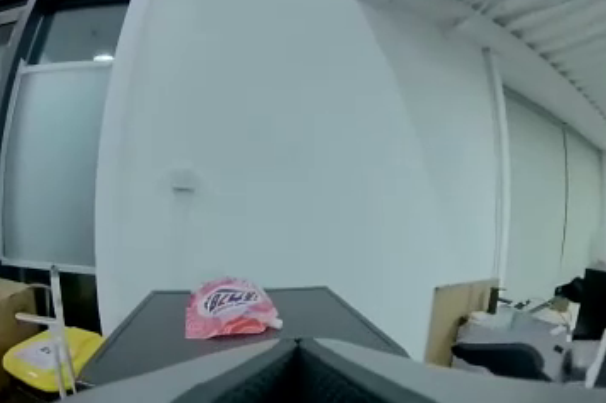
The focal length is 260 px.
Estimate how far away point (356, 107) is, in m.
1.20
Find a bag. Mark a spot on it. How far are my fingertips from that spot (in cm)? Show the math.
Where the fingertips would meet: pixel (316, 337), depth ≈ 11.0 cm
Bag: pixel (228, 310), depth ≈ 56.7 cm
Ahead = object depth − fingertip depth = 56.7 − 11.0 = 45.7 cm
Right of the fingertips ≈ -17.1 cm
Down from the fingertips ≈ 15.8 cm
Straight-line distance = √(ahead² + right² + down²) = √(45.7² + (-17.1)² + 15.8²) = 51.3 cm
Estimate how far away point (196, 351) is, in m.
0.44
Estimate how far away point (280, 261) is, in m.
1.13
